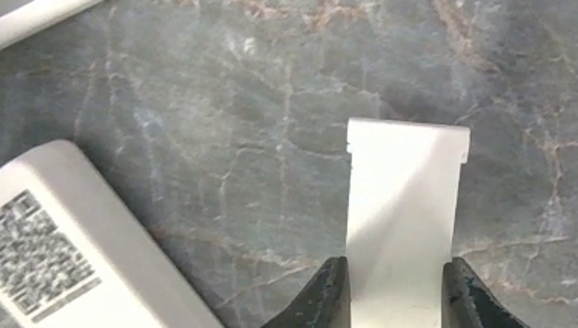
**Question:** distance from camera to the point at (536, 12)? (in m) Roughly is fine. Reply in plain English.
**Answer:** It's about 0.14 metres away.

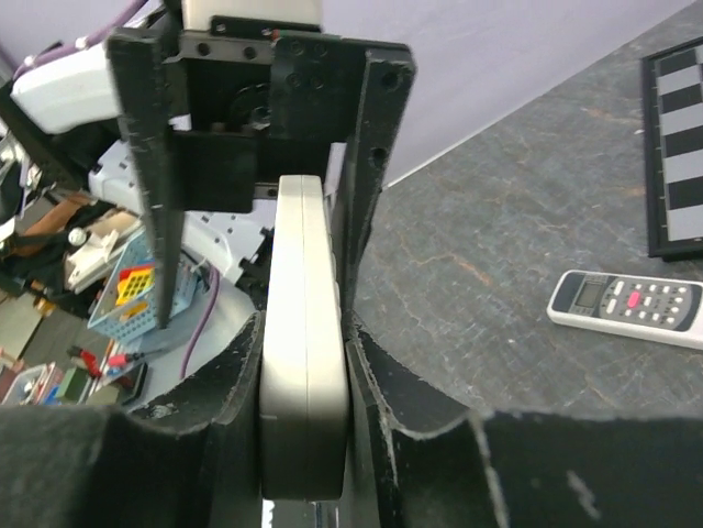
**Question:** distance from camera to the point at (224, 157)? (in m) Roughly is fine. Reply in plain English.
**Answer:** It's about 0.22 metres away.

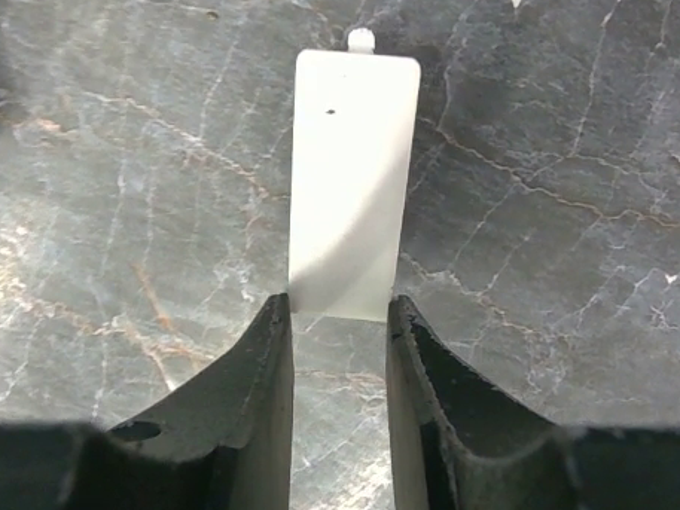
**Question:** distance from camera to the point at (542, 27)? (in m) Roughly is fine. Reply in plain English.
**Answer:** It's about 0.13 metres away.

